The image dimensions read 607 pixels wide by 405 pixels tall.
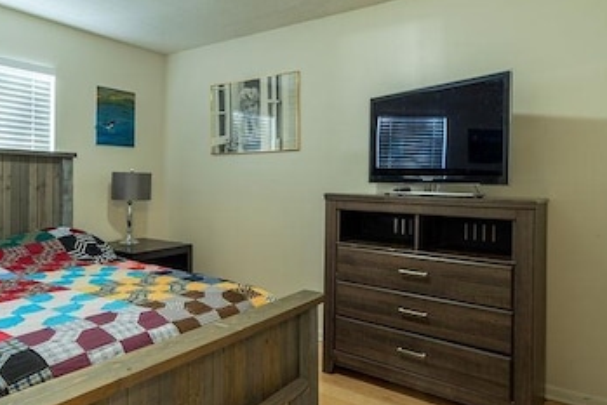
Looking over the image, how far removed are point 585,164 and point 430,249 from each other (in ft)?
2.99

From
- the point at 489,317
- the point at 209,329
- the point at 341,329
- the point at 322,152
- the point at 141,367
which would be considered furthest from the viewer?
the point at 322,152

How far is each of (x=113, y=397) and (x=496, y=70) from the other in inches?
102

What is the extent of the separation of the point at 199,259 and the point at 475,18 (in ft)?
9.37

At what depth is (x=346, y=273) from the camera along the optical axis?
109 inches

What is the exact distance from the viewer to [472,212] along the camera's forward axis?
2.37 metres

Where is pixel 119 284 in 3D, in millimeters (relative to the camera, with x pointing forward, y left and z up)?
(2166, 933, -404)

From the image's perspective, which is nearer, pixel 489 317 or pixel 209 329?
pixel 209 329

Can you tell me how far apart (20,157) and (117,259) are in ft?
3.57

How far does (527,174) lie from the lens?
2.67 m

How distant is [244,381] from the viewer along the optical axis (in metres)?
1.87

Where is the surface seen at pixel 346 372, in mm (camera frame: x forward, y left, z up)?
(2876, -241, -1038)

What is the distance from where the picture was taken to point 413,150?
2.72m

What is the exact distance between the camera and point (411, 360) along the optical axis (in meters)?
2.58

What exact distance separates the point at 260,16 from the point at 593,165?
7.49 feet

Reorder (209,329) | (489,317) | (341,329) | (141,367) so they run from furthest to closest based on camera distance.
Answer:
(341,329), (489,317), (209,329), (141,367)

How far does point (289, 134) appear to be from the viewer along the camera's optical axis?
3445 millimetres

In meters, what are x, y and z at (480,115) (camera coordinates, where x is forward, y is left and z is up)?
(2.43, -0.90, 0.46)

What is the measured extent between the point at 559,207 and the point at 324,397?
5.40 feet

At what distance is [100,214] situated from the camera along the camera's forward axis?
3.63 meters

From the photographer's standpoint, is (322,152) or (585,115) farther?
(322,152)

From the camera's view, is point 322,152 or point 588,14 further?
point 322,152

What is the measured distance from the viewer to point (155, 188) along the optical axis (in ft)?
13.5
